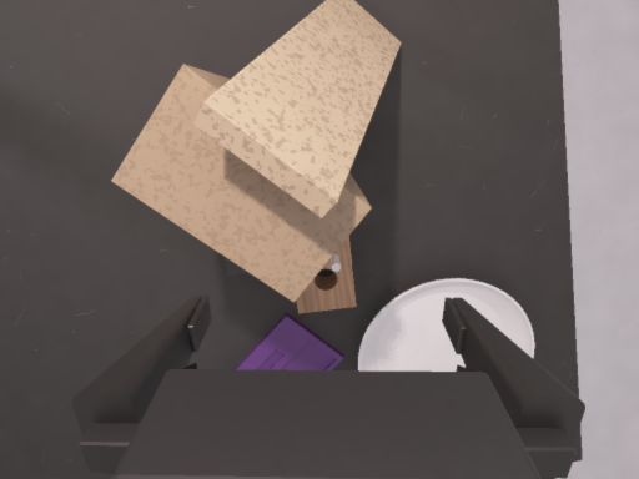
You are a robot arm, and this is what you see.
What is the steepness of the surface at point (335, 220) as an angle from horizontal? 0°.
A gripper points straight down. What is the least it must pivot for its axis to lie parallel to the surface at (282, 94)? 28°.
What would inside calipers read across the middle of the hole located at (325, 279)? 2.4 cm.
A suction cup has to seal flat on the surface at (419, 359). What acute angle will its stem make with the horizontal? 90°.
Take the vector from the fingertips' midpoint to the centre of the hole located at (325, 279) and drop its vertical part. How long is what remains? 10.0 cm.
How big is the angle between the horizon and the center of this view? 72°.
